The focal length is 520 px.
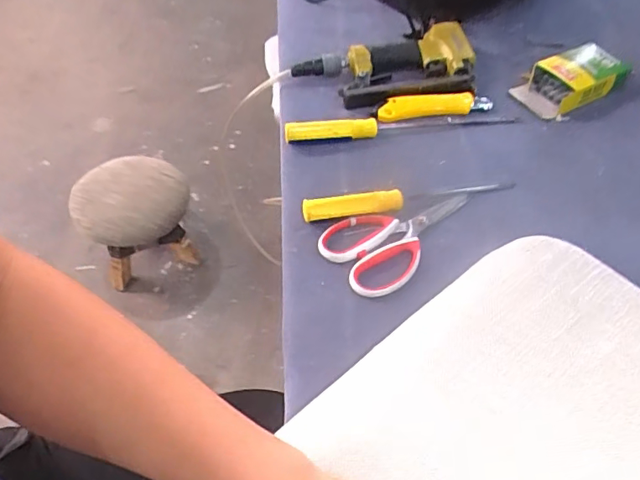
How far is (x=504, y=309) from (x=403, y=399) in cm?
11.7

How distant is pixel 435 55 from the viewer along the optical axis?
73.7 cm

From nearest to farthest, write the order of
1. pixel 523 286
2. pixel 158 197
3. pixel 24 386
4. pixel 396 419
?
1. pixel 24 386
2. pixel 396 419
3. pixel 523 286
4. pixel 158 197

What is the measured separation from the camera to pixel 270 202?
1601mm

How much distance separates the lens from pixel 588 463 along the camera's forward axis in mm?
367

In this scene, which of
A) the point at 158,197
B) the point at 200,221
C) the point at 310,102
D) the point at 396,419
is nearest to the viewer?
the point at 396,419

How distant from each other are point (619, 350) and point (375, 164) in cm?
34.2

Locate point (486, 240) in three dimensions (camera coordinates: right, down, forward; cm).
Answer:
(19.1, 0.0, 59.6)

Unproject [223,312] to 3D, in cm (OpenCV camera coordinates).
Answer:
(-27.9, 21.0, 149.7)

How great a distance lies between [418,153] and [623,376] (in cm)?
35.1

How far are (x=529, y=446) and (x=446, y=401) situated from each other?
0.064 metres

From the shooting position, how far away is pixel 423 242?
1.909 feet

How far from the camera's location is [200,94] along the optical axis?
2049mm

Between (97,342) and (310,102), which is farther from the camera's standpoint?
(310,102)

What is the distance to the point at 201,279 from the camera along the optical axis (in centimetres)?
149.7

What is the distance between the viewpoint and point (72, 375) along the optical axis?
327 millimetres

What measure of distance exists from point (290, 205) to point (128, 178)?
0.989 meters

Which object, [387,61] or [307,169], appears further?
[387,61]

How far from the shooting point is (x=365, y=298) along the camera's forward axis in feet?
1.735

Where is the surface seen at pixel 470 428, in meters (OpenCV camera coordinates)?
(0.111, 0.139, 0.382)

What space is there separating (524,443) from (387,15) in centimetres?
72.4

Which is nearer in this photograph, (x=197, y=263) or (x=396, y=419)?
(x=396, y=419)

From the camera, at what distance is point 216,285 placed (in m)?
1.502
